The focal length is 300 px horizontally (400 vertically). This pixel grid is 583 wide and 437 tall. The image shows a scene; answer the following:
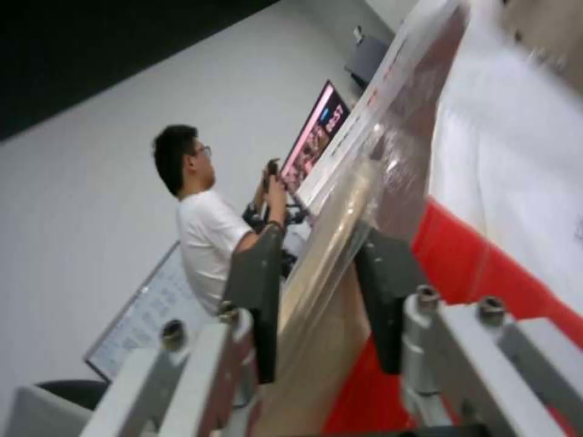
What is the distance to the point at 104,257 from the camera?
2.468 m

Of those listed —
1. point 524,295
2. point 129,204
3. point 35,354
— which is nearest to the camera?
point 524,295

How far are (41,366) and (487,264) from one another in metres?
2.734

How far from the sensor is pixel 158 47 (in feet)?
11.865

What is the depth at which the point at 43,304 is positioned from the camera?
85.75 inches

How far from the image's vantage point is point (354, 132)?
0.351m

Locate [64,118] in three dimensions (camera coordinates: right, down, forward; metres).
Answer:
(-2.205, -0.755, 2.848)

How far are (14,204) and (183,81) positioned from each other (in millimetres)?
1975

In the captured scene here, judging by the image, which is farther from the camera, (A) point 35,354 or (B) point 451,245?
(A) point 35,354

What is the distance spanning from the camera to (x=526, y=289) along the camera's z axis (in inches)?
4.91

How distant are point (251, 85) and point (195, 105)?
28.49 inches

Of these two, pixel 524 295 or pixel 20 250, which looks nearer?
pixel 524 295

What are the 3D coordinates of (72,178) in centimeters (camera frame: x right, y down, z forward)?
(-197.4, -29.7, 264.6)

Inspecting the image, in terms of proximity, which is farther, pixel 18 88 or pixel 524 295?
pixel 18 88

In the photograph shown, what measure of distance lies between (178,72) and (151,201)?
150.9cm

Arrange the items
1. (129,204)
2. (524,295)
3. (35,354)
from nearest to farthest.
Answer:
(524,295), (35,354), (129,204)

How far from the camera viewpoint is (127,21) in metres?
3.584

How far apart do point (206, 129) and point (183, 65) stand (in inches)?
32.96

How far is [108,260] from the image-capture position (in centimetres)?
247.0

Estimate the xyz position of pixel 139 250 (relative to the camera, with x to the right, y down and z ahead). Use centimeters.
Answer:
(-133.6, 19.3, 259.6)

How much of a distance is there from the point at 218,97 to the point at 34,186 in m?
2.038

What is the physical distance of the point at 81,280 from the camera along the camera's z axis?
2.336 metres

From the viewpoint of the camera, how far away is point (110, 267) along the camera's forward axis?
2447 mm
